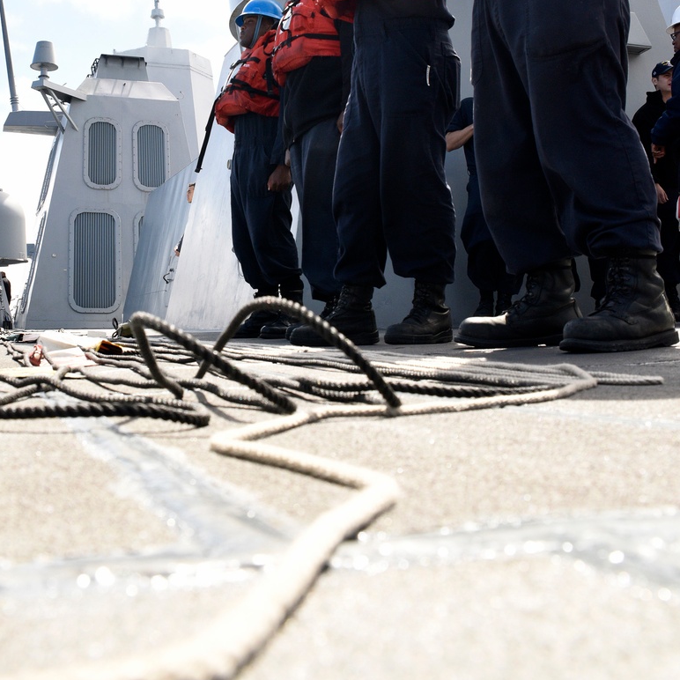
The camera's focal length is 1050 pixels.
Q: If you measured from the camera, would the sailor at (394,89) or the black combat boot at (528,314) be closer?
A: the black combat boot
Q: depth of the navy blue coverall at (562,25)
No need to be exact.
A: ~2.5 m
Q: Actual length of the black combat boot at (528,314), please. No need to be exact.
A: ~0.3 m
